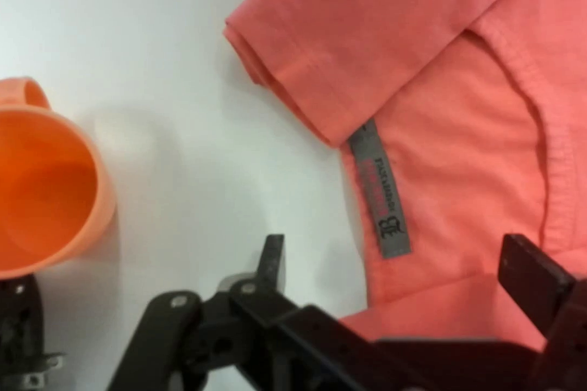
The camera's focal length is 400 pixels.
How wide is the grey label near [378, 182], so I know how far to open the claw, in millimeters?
About 14 millimeters.
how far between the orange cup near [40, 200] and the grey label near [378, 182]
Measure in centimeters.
Around 14.4 centimeters, point to point.
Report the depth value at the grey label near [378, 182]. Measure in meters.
0.166 meters from the camera.
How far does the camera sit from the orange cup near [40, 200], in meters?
I'd estimate 0.170 meters.
